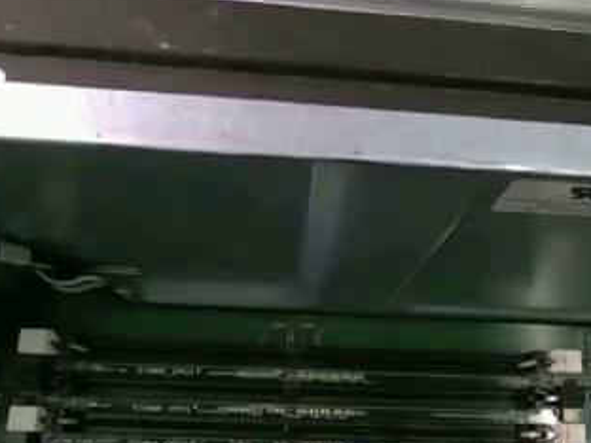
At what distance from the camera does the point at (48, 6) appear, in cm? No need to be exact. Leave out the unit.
9
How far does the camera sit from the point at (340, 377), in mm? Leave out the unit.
222
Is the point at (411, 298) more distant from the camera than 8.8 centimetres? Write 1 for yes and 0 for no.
1
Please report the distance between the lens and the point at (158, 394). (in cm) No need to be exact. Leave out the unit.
22
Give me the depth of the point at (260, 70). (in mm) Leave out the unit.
86
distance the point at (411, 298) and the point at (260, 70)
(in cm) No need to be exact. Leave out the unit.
13
